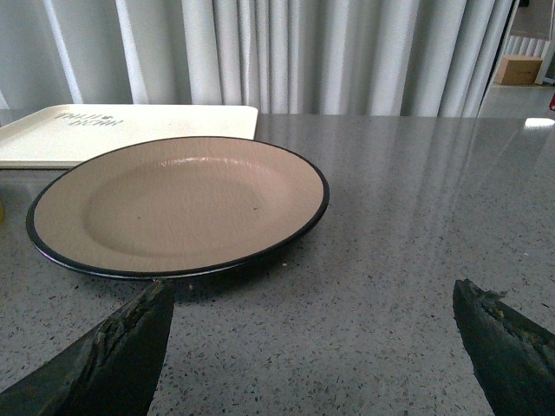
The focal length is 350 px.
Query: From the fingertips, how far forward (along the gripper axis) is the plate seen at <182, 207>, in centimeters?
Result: Estimated 19.2 centimeters.
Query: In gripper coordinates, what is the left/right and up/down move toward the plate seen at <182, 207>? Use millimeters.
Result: It's 93 millimeters to the left and 80 millimeters down in the gripper's frame.
